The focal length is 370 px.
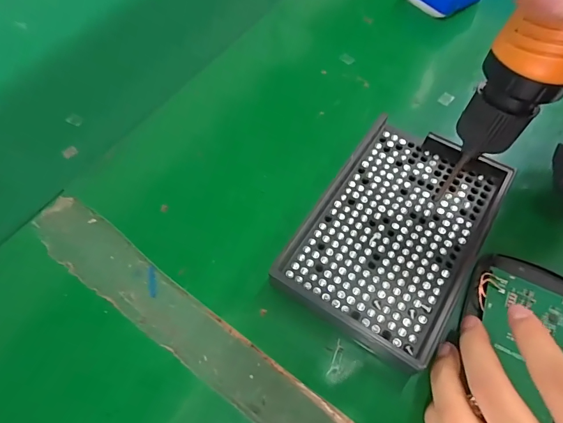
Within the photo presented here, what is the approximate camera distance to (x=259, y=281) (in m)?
0.228

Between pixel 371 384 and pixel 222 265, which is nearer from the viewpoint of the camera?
pixel 371 384

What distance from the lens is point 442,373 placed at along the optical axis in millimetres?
177

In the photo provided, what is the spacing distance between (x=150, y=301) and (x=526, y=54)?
21.8cm

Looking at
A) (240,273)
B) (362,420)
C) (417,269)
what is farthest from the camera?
(240,273)

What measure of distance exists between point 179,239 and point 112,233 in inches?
1.78

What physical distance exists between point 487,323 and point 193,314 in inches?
6.44

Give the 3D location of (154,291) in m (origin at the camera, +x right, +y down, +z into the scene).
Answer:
(-0.076, 0.048, 0.222)

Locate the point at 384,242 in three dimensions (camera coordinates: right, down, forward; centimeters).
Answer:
(6.0, 1.8, 21.6)

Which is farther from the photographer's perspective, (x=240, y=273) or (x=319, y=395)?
(x=240, y=273)

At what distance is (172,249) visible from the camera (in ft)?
0.770

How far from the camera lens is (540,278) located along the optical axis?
217 mm

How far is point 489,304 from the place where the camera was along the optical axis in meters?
0.206

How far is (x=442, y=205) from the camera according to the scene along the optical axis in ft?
0.745

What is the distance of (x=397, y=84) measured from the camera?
0.301m

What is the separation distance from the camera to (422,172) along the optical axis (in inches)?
9.43

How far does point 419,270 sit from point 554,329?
76 millimetres

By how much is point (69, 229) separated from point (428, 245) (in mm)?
227

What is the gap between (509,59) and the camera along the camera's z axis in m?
0.143

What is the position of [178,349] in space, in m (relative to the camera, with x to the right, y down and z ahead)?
(-0.057, 0.076, 0.205)

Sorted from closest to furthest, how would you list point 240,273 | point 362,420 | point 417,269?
point 362,420, point 417,269, point 240,273

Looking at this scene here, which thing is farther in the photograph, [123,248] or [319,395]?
[123,248]

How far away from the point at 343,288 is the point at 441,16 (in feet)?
0.894
